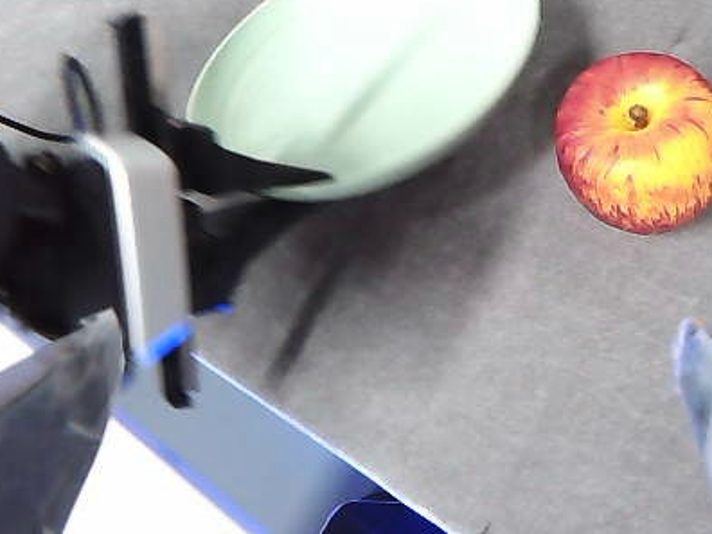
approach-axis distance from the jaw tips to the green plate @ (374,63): 32.9 centimeters.
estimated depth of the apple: 31.9 centimeters.
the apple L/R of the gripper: Right.
